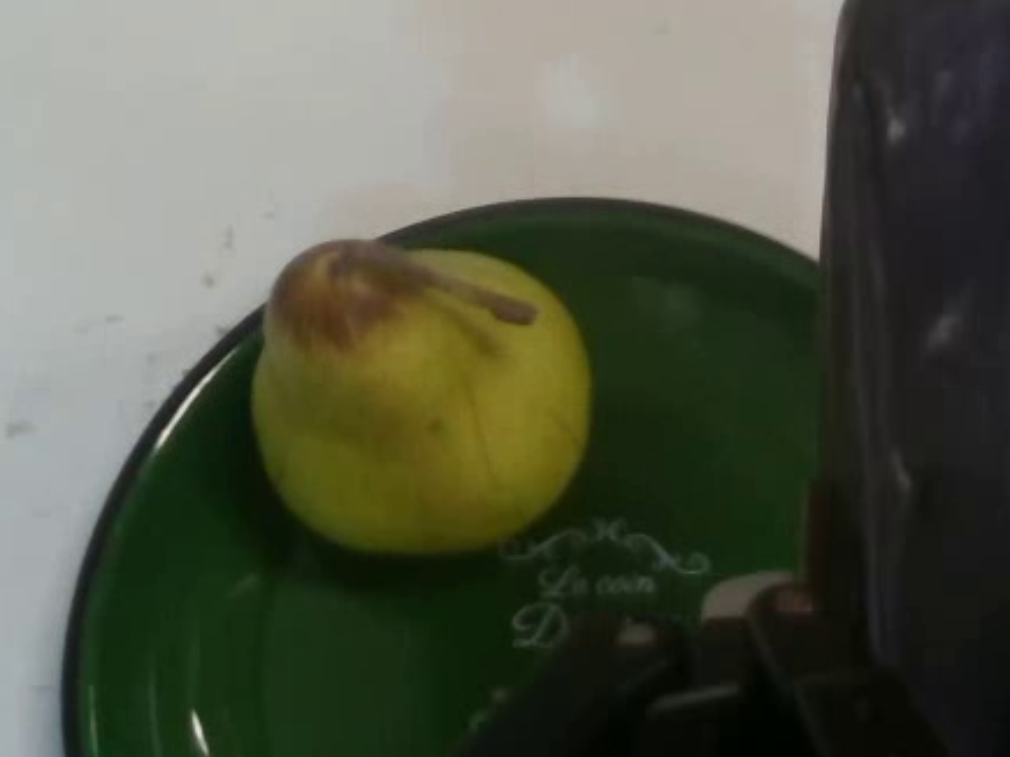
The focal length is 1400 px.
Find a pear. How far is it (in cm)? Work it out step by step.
Position in the image: (423, 395)
Edge pixels: (251, 385), (589, 419)
Span in pixels = √((589 − 251)² + (419 − 385)²) = 340 px
Actual span ≈ 7.8 cm
Distance from the camera = focal length × actual span ÷ span in pixels = 1400 × 7.8 ÷ 340 = 32.1 cm
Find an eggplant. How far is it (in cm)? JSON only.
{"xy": [936, 314], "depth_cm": 16.8}
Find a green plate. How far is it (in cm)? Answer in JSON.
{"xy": [193, 686], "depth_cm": 33.1}
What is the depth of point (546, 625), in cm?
35.3
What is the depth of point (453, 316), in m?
0.304
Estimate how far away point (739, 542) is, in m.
0.366
